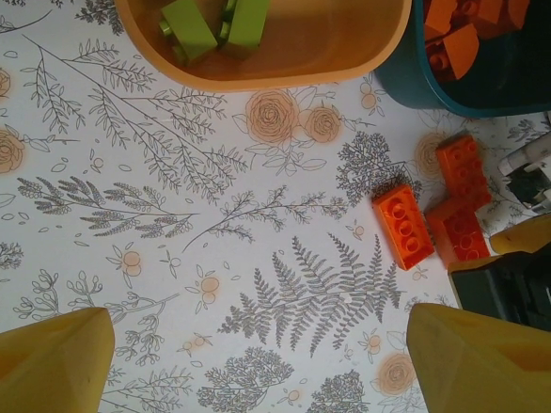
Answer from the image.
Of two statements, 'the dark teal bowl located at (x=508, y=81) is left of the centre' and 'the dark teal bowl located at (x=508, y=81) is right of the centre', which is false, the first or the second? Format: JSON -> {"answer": "the first"}
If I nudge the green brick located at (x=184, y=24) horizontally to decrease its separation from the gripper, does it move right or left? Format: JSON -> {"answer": "right"}
